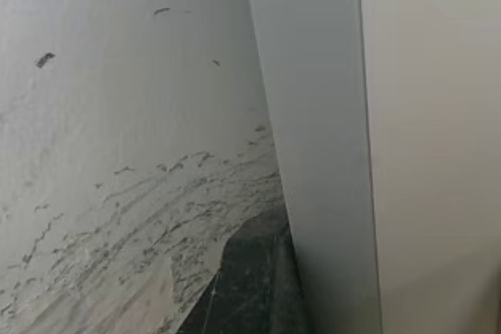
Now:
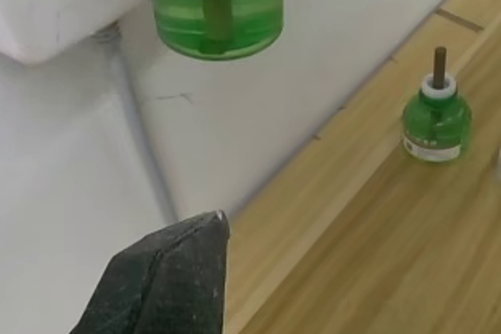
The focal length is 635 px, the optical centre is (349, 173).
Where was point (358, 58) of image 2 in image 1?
hidden
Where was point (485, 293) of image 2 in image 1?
out of view
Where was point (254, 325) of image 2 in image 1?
out of view
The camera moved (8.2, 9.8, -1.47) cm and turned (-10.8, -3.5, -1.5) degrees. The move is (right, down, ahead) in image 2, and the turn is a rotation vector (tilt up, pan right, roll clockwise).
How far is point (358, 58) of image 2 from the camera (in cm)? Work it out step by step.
Same point in image 1: hidden, so can't triangulate
Depth ~ 48.6 cm
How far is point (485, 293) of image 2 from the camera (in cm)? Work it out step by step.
Same point in image 1: out of view, so can't triangulate
Depth ~ 36.8 cm
